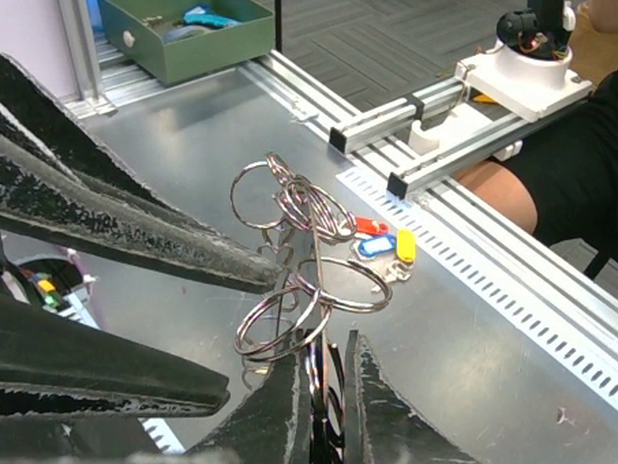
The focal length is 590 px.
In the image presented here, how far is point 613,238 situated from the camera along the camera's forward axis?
886 mm

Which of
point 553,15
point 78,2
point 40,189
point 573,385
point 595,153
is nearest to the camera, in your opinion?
point 40,189

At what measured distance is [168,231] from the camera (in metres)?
0.103

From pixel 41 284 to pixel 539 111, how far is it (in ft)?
2.198

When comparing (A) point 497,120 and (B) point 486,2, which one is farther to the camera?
(B) point 486,2

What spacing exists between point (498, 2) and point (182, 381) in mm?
3464

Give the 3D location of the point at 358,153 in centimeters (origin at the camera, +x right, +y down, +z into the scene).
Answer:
(6.6, -10.3, 79.1)

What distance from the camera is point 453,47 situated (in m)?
2.748

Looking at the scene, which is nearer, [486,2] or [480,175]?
[480,175]

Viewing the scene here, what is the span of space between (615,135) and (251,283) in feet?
3.013

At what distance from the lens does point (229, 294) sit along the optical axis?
602mm

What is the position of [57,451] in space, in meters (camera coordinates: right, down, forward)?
(-0.202, 0.177, 0.473)

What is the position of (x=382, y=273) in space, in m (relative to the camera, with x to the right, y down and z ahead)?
(0.080, 0.046, 0.635)

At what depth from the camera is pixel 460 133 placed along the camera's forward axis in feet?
2.735

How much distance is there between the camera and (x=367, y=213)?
2.315ft

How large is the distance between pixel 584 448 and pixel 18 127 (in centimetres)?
54.0

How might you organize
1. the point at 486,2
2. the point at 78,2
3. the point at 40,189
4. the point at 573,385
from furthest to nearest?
the point at 486,2 > the point at 78,2 > the point at 573,385 > the point at 40,189

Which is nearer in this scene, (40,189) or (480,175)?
(40,189)

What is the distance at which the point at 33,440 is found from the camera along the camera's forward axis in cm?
47.8

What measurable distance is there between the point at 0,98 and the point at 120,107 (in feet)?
2.406

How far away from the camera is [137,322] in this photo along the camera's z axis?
0.572 m

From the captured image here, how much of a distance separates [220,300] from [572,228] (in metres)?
0.566

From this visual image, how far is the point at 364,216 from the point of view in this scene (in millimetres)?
703
